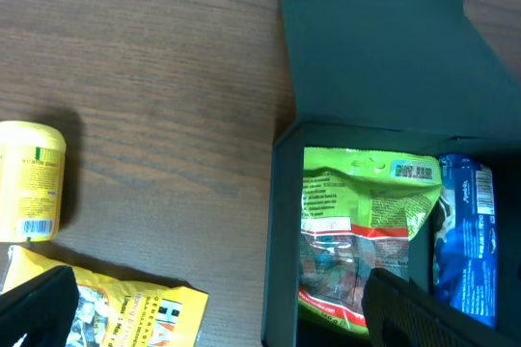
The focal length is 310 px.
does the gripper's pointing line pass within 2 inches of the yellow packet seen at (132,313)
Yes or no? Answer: No
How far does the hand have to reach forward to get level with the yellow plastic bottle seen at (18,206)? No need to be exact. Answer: 5 inches
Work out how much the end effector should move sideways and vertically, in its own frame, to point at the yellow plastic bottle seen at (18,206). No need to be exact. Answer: 6 inches to the left, then 2 inches down
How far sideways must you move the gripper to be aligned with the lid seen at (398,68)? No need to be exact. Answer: 6 inches to the right
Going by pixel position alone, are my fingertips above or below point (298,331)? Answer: Above
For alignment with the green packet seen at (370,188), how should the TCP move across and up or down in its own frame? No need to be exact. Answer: 5 inches to the right, then 2 inches down
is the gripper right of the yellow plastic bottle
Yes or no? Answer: Yes
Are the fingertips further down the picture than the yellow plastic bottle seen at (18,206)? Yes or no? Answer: Yes
